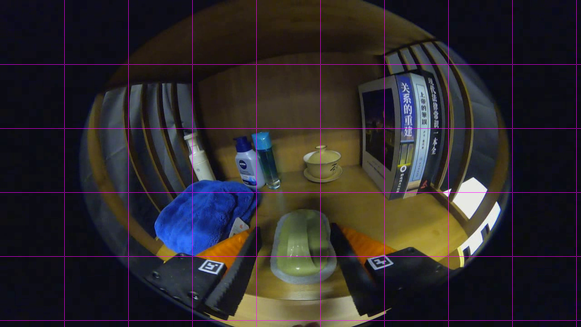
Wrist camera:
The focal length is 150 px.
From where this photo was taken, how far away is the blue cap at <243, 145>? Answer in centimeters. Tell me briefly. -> 31.1 cm, roughly.
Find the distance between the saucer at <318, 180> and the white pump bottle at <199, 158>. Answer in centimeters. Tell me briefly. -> 28.9 cm or so.
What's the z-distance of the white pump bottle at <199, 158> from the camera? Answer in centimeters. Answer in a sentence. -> It's roughly 30.8 cm from the lens.
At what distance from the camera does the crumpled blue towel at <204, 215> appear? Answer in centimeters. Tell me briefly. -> Roughly 17.4 cm.
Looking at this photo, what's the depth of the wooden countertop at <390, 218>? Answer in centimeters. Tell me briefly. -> Depth: 19.8 cm.
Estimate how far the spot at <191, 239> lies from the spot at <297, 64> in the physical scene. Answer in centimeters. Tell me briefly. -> Just about 46.0 cm.
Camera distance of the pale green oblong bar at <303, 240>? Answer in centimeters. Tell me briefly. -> Approximately 13.3 cm.
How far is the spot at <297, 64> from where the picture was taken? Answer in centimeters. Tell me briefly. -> About 28.3 cm.
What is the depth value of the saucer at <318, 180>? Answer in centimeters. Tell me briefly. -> Somewhere near 32.7 cm.
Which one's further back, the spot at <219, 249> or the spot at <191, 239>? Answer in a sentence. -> The spot at <191, 239> is the farther one.
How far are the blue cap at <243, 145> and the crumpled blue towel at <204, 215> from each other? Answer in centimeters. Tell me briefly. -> Estimated: 19.4 cm.
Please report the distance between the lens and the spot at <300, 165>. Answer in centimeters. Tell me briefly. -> Close to 41.7 cm.
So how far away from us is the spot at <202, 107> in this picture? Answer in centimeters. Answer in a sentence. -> It's 34.3 cm away.
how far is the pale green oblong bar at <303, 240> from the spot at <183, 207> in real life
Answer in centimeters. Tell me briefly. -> Straight line: 21.9 cm.
